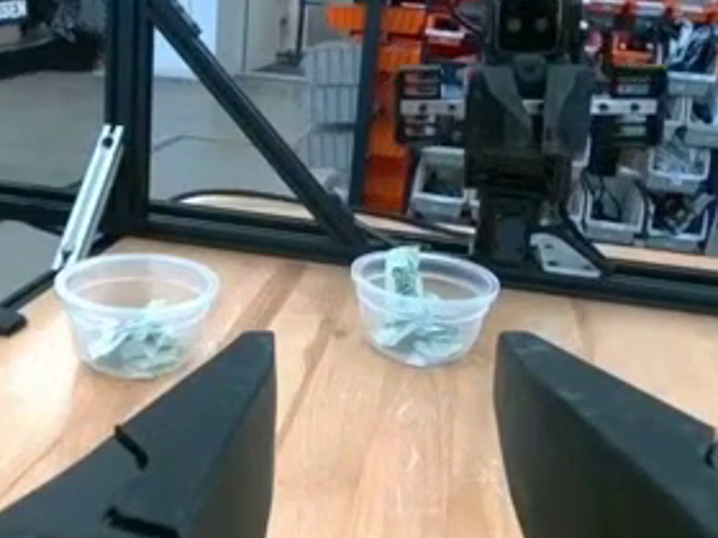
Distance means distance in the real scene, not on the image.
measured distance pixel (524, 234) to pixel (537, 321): 9.2 cm.
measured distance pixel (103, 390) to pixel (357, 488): 17.2 cm.
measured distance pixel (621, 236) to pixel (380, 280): 171.4 cm.
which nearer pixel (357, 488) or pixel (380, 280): Pixel (357, 488).
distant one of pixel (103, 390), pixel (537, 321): Pixel (537, 321).
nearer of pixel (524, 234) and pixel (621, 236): Pixel (524, 234).
